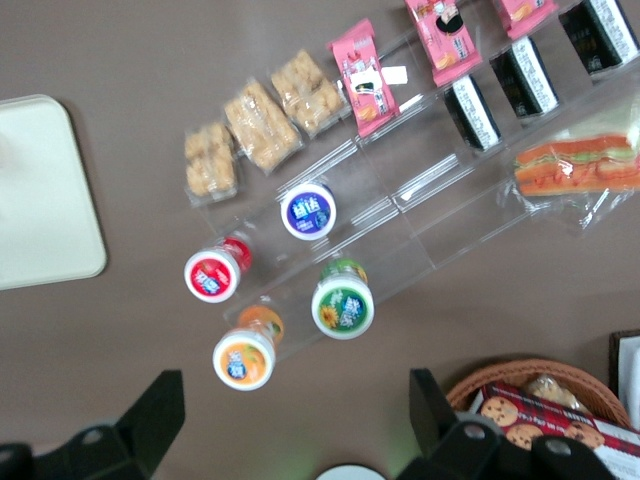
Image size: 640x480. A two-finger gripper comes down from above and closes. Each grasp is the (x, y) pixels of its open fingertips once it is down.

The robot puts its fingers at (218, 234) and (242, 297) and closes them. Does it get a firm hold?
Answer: Yes

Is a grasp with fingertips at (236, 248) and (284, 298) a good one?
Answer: No

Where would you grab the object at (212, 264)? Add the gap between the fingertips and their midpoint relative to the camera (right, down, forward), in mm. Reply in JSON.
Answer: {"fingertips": [[195, 243], [242, 294]], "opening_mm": 78, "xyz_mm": [-118, 32, 434]}

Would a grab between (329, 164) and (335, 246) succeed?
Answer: No

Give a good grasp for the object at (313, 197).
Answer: [[274, 214], [348, 206]]

